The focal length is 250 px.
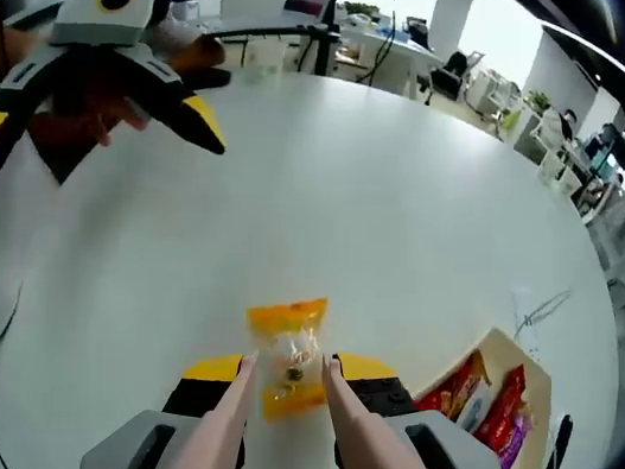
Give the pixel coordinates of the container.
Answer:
[533, 386]

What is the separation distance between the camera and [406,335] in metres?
0.175

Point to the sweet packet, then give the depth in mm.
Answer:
(289, 354), 140 mm

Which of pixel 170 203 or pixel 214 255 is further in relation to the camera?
pixel 170 203

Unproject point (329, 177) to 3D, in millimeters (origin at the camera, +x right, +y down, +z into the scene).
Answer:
(18, -61, 264)

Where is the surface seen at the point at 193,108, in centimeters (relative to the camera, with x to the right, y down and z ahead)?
(-7.7, -8.4, 13.8)

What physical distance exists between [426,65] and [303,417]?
2277mm

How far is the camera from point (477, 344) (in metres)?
0.143

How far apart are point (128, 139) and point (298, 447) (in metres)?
0.390

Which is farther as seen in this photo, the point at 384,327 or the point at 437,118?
the point at 437,118

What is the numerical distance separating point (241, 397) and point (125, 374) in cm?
12.3

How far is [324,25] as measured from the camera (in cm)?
42.8

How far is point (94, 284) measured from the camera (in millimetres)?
147

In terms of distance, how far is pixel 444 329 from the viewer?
0.598 feet

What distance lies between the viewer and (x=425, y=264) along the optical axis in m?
0.219

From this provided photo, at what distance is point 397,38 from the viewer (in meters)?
1.587

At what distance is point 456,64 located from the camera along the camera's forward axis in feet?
4.984

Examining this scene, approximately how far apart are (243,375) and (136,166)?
266mm

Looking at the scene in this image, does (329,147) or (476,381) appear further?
(329,147)
